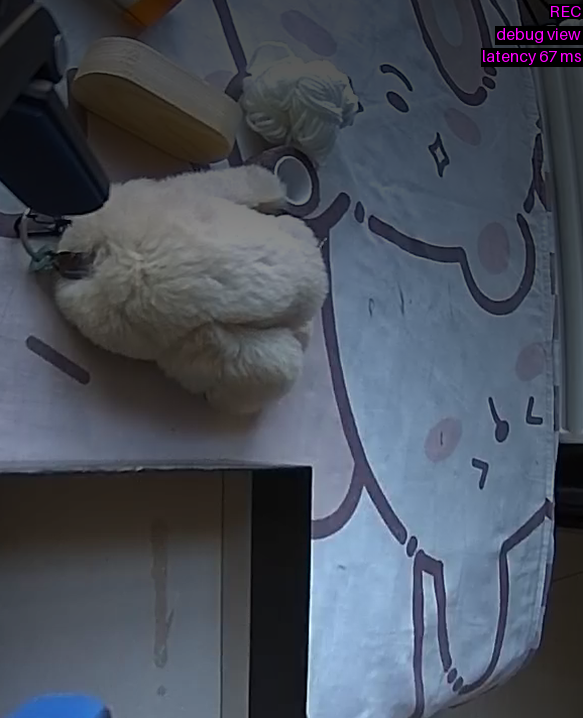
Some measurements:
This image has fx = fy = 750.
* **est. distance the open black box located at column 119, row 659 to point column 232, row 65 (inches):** 14.1
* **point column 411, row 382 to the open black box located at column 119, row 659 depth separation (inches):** 7.3
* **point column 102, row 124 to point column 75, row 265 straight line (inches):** 3.5
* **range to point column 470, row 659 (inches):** 21.9
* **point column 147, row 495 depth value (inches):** 14.6
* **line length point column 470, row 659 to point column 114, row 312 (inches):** 16.4
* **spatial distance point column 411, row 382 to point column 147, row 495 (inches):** 9.2
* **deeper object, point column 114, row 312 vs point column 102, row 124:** point column 102, row 124
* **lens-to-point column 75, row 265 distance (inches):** 13.0
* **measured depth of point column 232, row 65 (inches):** 17.9
